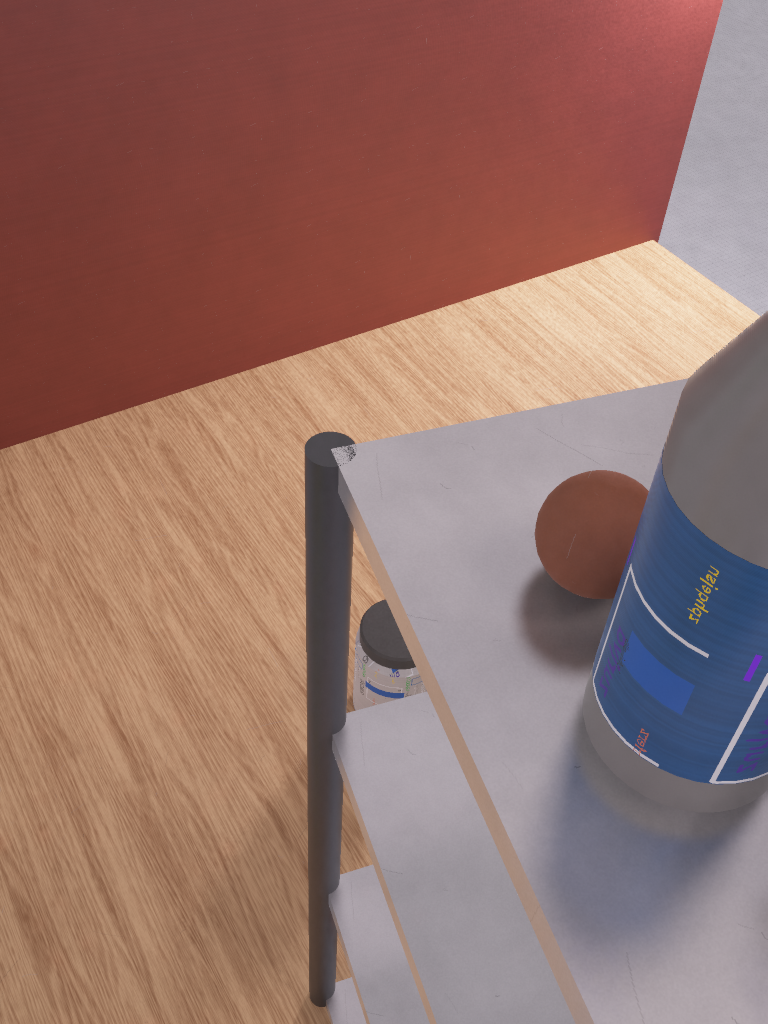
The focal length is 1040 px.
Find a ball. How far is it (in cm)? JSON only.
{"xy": [589, 531], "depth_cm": 30.2}
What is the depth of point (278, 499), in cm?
110.4
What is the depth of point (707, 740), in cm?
25.4
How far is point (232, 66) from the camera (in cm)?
99.4
